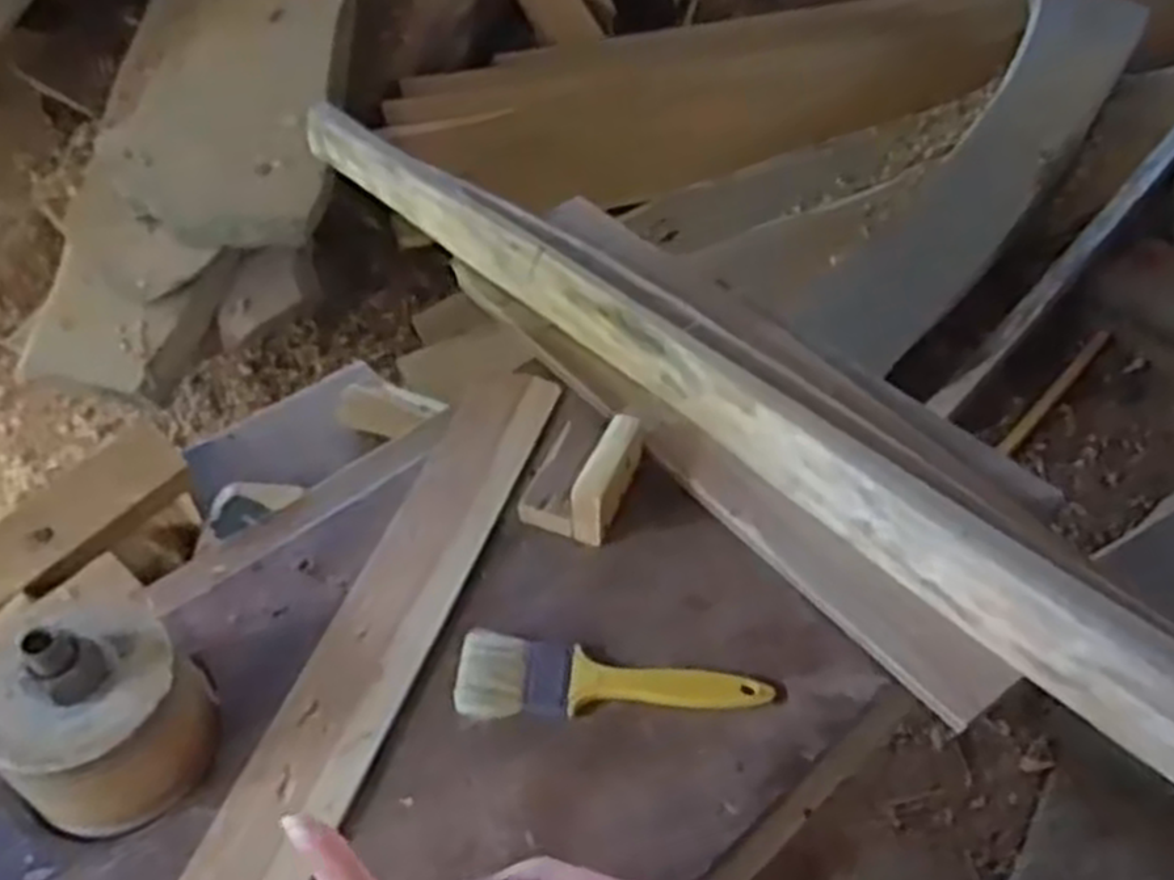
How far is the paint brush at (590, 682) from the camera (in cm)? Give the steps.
Opposite edges: (460, 648), (780, 701)
Real size parallel to the image plane ≈ 18.6 cm
Size in the image = √((780 − 460)² + (701 − 648)²) = 324 px
Focal length ≈ 1050 px
Distance from the camera = focal length × real size ÷ size in the image = 1050 × 18.6 ÷ 324 = 60.3 cm
